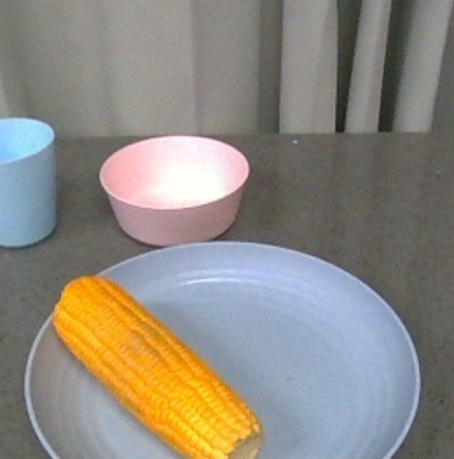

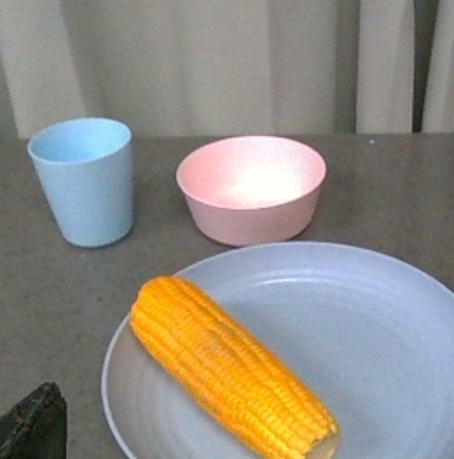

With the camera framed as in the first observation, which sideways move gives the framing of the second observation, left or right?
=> left
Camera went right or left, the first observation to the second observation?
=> left
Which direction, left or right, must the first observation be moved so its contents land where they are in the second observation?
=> right
